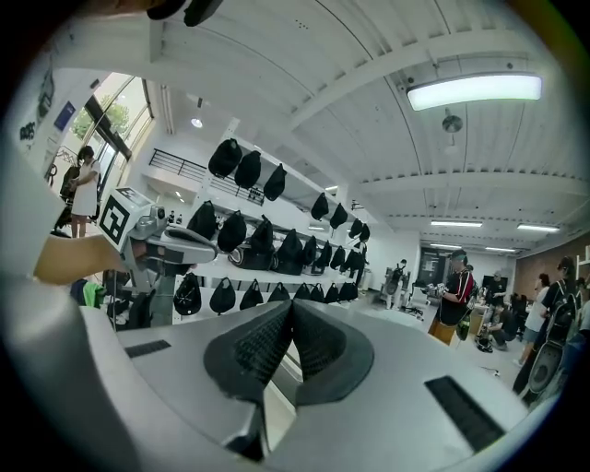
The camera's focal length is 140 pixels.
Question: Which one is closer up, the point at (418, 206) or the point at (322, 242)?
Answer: the point at (322, 242)

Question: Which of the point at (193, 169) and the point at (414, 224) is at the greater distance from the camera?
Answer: the point at (193, 169)

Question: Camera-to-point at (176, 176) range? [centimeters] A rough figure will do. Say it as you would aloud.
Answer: five hundred centimetres

